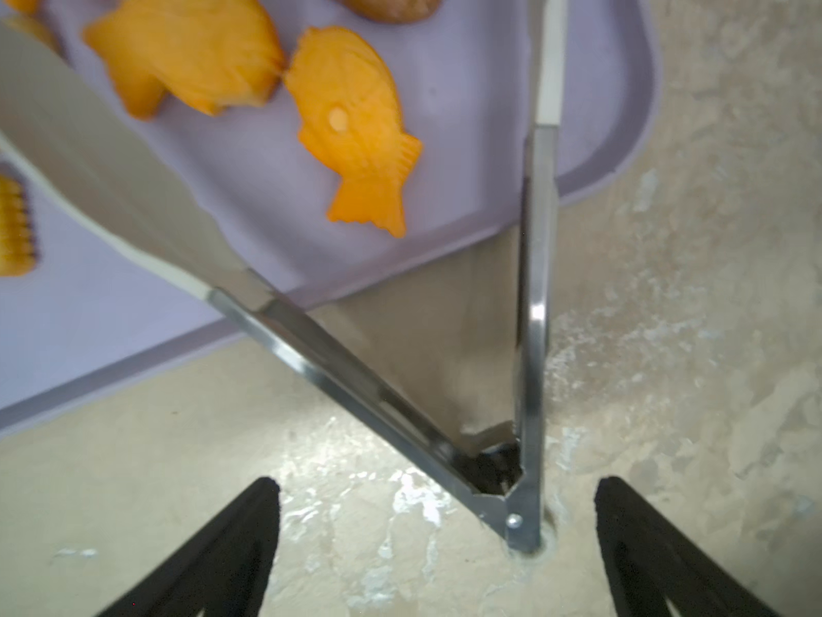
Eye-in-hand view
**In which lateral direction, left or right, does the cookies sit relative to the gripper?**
left

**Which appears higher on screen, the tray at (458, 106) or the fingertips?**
the tray at (458, 106)

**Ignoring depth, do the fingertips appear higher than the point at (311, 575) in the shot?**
yes

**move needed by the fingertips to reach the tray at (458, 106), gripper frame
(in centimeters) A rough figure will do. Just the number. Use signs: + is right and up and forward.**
+1, +9, +8

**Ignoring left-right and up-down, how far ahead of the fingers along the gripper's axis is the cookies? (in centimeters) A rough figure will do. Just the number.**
6

